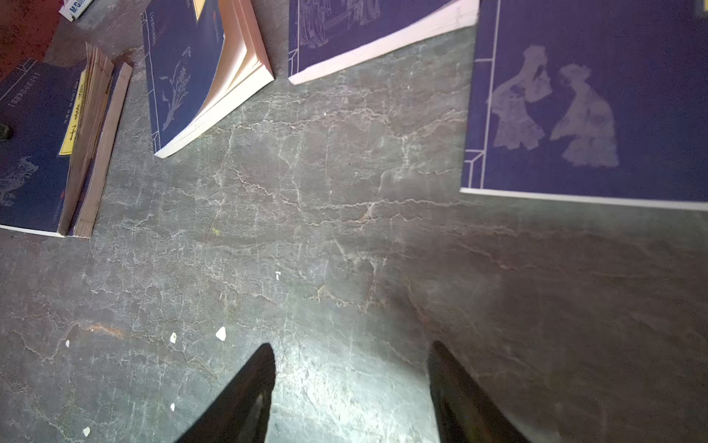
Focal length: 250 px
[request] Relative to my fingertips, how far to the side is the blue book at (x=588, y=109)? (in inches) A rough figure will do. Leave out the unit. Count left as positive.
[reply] -4
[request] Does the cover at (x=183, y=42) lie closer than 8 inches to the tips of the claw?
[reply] No.
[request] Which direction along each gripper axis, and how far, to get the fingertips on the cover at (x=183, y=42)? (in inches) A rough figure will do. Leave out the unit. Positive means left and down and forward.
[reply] 6, -5, 8
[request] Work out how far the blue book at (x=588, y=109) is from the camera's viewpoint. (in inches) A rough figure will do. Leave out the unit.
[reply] 5
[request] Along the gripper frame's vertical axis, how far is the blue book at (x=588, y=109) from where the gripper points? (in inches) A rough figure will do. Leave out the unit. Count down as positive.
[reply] -3
